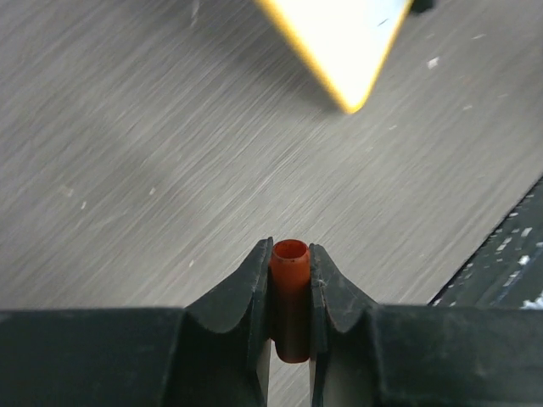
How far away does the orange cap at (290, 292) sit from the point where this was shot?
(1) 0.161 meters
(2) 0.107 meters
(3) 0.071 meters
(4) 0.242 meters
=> 2
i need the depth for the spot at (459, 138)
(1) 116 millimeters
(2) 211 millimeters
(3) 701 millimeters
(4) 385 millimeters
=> 4
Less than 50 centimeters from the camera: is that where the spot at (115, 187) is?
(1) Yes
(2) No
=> 1
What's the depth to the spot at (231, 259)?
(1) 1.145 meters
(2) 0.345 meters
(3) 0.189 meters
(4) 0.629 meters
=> 2
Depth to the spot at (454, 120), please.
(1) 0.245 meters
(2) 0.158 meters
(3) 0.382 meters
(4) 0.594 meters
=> 3
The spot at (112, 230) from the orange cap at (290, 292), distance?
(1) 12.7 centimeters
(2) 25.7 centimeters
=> 2
